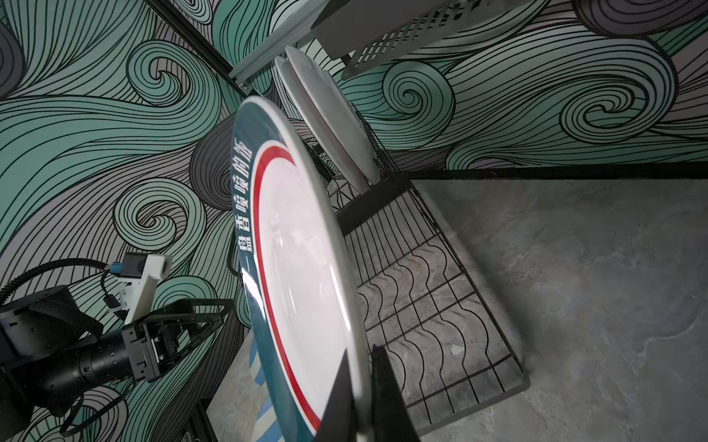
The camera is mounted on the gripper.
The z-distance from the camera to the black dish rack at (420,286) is 46.2 cm.
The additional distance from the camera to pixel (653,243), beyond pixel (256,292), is 11.0 cm.
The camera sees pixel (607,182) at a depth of 38.8 cm.
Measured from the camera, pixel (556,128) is 40.0 cm away.
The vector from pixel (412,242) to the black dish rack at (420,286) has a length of 9.7 cm.
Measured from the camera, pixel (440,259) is 47.1 cm away.
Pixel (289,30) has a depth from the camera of 45.9 cm.
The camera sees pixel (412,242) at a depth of 52.8 cm.
